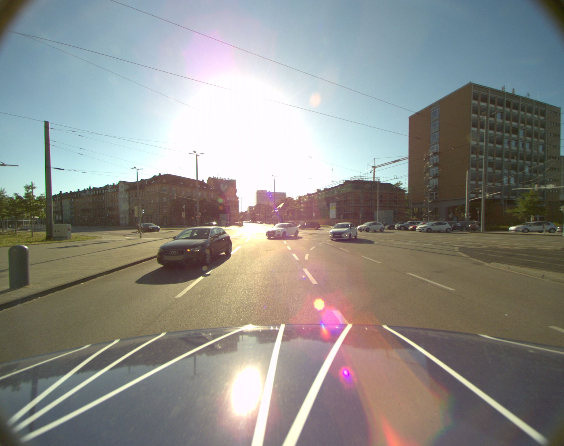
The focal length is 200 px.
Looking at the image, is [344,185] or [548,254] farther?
[344,185]

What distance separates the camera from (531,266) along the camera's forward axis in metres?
7.45

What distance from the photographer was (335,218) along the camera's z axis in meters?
57.8

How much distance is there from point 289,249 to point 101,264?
8650mm

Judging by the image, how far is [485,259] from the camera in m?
8.88

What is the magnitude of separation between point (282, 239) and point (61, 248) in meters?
15.3

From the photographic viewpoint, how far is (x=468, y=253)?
10456 mm

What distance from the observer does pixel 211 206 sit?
7946cm

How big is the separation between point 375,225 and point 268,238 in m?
17.7

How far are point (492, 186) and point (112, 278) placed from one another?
83415mm

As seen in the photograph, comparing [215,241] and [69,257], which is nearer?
[215,241]

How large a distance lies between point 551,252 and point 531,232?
2190 centimetres

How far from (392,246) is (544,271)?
6444mm

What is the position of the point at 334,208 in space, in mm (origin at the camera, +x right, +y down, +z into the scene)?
(15512, -4876, 59383)

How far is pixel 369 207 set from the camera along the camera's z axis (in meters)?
58.9

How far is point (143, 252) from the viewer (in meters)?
11.1

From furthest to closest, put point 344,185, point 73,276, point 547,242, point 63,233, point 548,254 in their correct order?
point 344,185 → point 63,233 → point 547,242 → point 548,254 → point 73,276

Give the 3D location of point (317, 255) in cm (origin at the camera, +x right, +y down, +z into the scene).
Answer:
(169, 148, 981)

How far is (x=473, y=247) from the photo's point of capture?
494 inches

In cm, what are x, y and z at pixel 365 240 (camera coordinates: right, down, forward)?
(701, 131, 1693)

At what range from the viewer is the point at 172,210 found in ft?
239

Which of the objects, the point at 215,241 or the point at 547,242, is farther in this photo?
the point at 547,242

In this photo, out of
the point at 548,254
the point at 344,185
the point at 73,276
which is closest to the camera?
the point at 73,276
